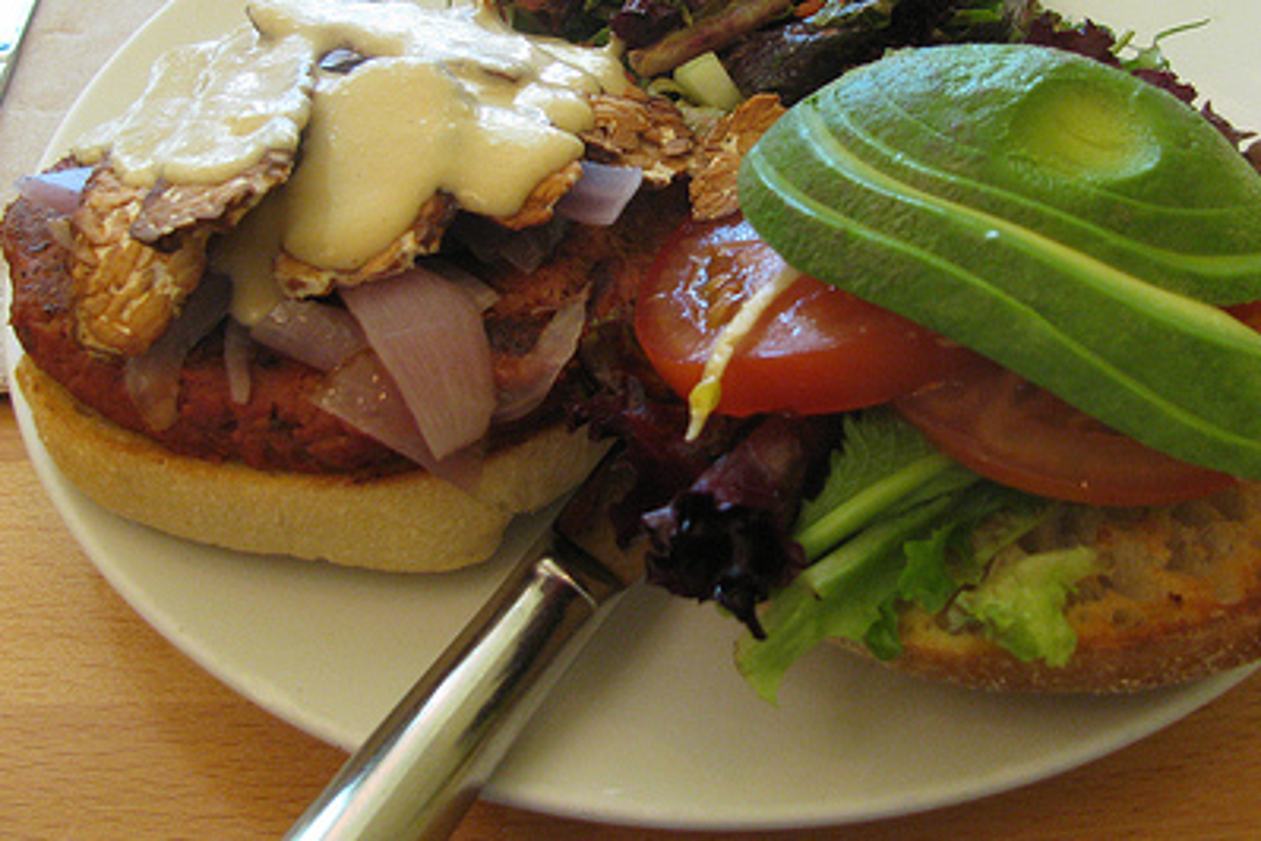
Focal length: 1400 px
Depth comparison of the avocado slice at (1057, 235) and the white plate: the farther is the white plate.
